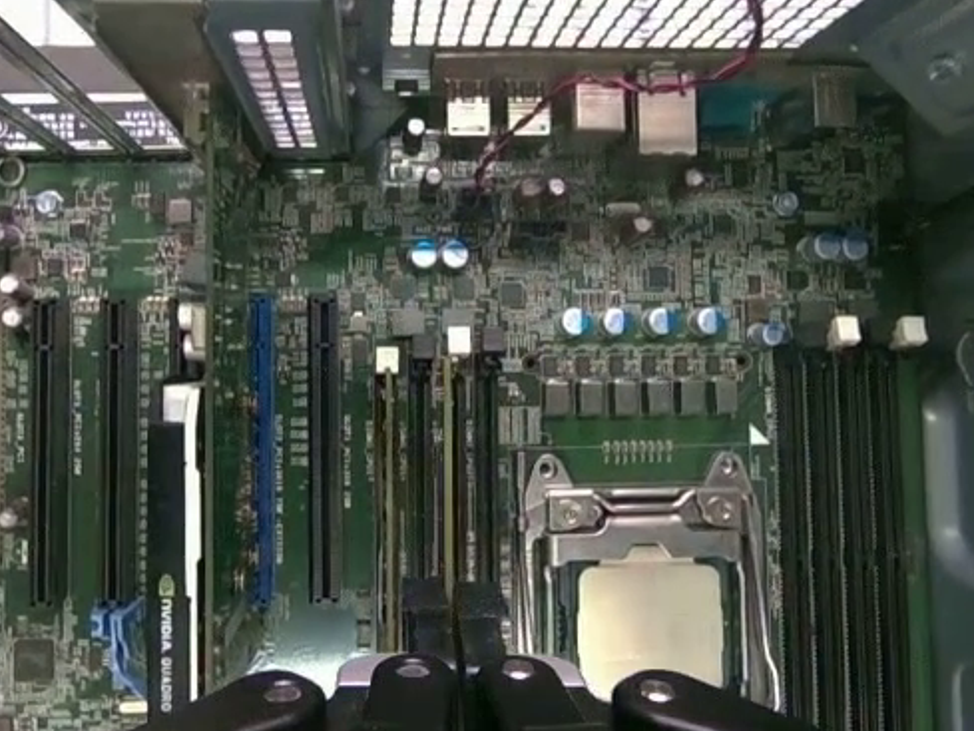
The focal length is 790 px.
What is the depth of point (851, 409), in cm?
24.1
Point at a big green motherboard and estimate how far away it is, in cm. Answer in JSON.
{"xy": [622, 253], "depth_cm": 24.6}
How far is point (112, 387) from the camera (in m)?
0.234
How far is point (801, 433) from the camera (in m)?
0.241
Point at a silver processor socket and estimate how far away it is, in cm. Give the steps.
Pixel: (644, 610)
Edges: (520, 581), (765, 578)
Size in pixels = sqrt((765 - 520)**2 + (581 - 578)**2) = 245 px
Actual size ~ 7.4 cm
Depth = focal length * actual size / size in pixels = 790 * 7.4 / 245 = 23.9 cm
